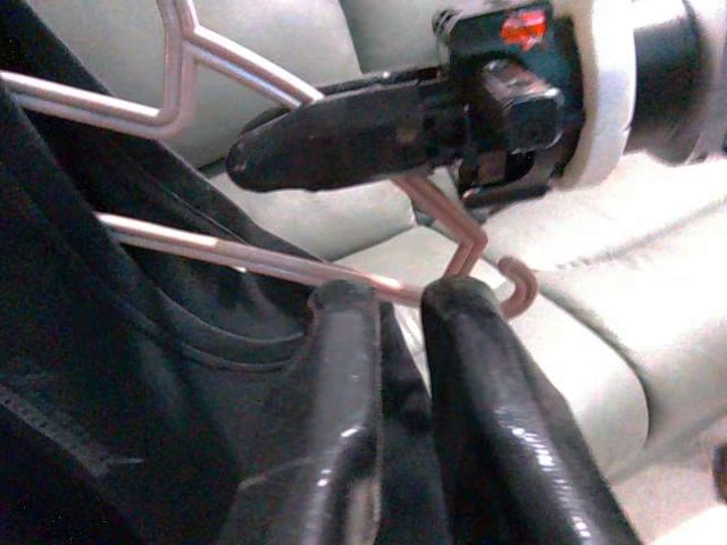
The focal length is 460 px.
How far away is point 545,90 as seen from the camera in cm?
10.7

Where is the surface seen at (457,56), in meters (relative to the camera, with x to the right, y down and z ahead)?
(0.027, -0.064, 0.137)

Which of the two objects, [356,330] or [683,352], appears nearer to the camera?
[356,330]

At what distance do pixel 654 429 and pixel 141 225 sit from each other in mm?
665

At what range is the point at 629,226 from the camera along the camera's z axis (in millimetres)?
782

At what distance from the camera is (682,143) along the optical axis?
149 millimetres

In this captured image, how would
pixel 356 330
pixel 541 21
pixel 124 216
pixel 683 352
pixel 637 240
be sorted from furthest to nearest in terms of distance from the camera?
pixel 637 240, pixel 683 352, pixel 124 216, pixel 541 21, pixel 356 330

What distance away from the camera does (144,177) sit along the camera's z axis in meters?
0.17

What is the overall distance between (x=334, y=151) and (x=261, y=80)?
0.03m

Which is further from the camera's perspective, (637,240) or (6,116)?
(637,240)

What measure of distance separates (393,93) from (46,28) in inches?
4.54

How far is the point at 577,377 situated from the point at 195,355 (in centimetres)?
51.4

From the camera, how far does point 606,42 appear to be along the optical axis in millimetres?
125

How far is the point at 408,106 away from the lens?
14.5cm

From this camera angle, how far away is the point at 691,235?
73.5cm

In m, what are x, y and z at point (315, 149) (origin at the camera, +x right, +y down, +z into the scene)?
(-0.017, -0.040, 0.153)

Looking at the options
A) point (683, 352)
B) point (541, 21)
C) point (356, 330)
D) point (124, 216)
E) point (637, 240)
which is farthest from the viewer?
point (637, 240)

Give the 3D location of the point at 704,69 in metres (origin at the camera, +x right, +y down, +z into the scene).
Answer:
(0.097, -0.058, 0.131)

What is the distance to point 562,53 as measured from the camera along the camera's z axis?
0.13 metres

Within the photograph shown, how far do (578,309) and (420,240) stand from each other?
33.4 cm

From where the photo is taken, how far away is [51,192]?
14.3cm

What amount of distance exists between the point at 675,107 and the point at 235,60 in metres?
0.14

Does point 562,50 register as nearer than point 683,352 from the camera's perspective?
Yes
